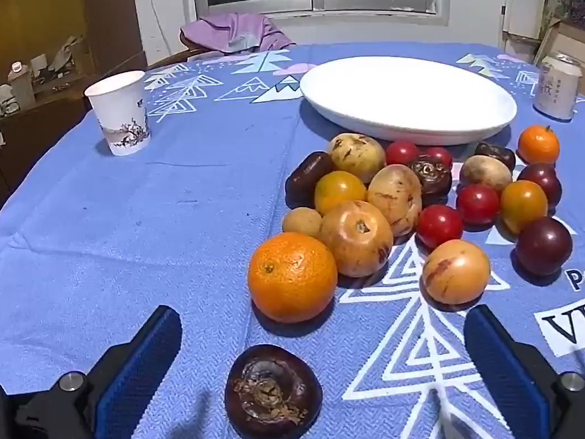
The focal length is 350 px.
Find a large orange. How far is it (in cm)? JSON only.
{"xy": [291, 278], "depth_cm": 15.9}
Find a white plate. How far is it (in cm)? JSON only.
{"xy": [390, 98], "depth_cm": 41.1}
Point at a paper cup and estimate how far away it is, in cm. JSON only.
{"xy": [117, 98], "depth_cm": 29.9}
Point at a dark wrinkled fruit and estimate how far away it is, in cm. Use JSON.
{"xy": [272, 393], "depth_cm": 13.1}
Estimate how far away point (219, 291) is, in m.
0.196
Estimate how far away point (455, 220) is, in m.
0.206
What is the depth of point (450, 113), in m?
0.377
